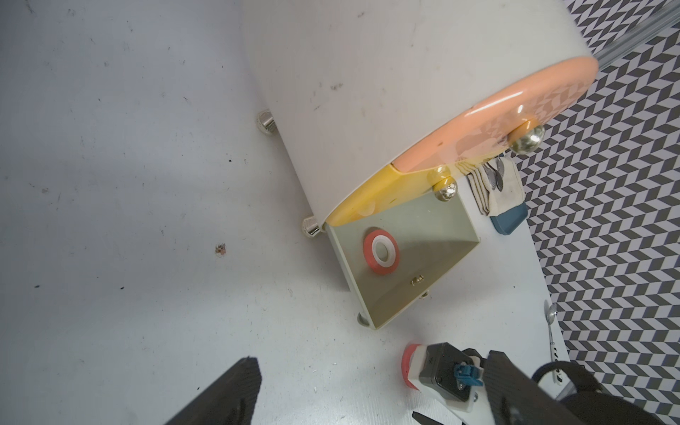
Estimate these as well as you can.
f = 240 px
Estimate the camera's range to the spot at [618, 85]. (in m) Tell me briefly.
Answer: Roughly 0.598 m.
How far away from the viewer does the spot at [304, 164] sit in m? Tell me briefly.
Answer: 0.189 m from the camera.
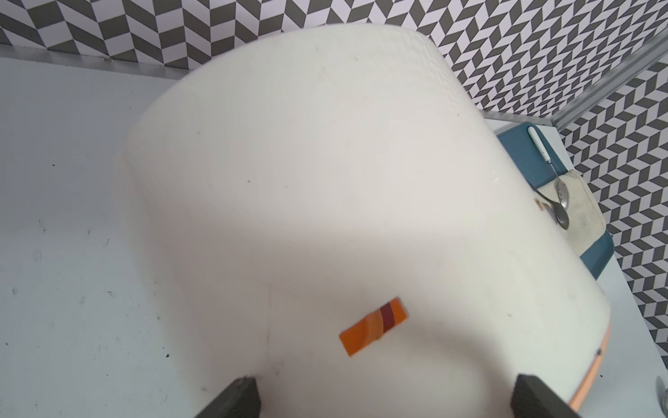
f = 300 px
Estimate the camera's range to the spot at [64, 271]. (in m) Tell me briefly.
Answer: Roughly 0.277 m.
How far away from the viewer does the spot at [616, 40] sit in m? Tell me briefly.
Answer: 0.494 m from the camera.
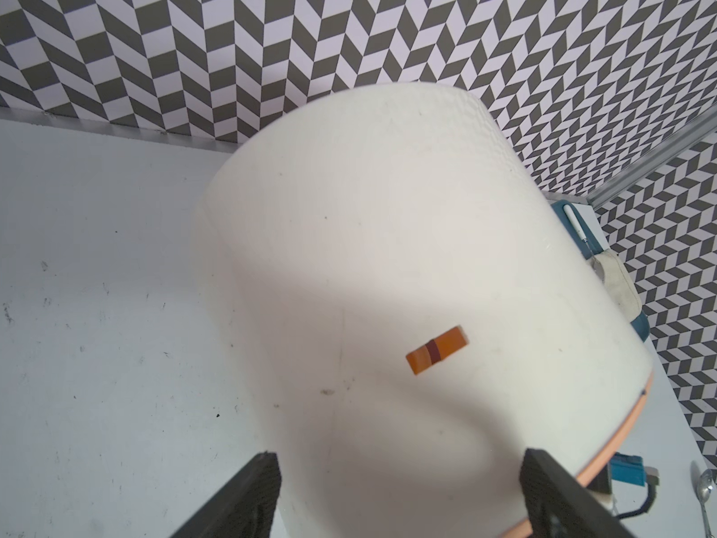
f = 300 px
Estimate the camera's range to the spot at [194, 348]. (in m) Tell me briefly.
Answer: Roughly 0.292 m.
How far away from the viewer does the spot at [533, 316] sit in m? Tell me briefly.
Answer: 0.115 m from the camera.
